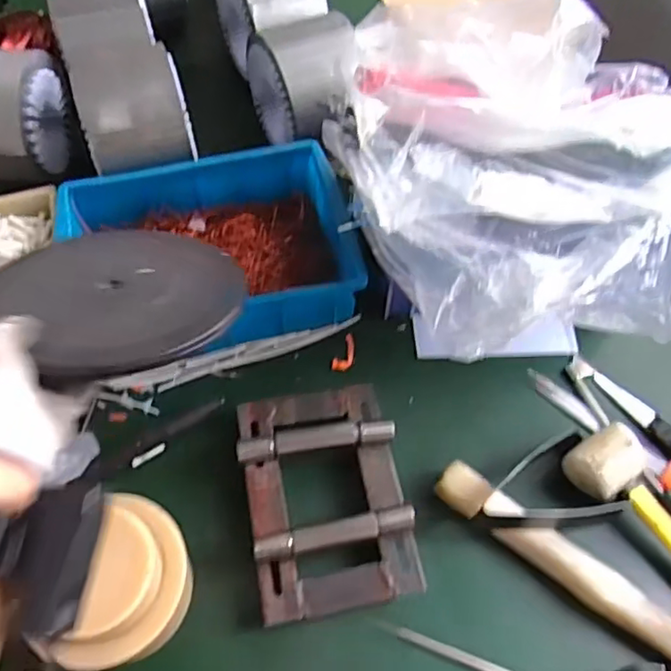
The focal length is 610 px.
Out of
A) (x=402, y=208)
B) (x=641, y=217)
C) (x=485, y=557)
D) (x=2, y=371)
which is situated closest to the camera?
(x=2, y=371)

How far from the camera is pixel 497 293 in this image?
1.617ft

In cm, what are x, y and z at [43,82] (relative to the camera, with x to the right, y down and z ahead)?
(-33.8, -29.2, 70.4)

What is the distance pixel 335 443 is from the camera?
0.553m

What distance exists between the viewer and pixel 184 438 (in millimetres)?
603

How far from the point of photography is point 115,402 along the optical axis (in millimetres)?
619

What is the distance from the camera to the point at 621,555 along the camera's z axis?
0.559 m

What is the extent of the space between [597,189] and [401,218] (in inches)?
8.22

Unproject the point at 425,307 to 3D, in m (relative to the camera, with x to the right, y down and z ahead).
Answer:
(0.074, -0.023, 0.499)

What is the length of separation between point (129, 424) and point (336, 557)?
243mm

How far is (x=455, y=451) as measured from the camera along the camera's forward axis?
0.596 meters

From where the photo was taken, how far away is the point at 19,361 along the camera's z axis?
13.80 inches

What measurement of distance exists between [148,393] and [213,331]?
0.229m

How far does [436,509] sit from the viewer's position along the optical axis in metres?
0.559

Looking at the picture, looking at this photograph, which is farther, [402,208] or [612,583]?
[612,583]

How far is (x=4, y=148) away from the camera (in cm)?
67.0

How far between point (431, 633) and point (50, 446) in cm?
36.1

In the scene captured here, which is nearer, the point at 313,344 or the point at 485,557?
the point at 485,557

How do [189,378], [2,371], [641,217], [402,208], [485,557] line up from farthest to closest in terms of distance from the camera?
[189,378] → [485,557] → [641,217] → [402,208] → [2,371]

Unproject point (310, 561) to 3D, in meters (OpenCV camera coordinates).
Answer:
(-0.022, 0.199, 0.537)

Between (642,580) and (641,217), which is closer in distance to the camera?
(641,217)

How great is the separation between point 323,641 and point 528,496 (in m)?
0.233

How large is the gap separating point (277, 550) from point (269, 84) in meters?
0.519
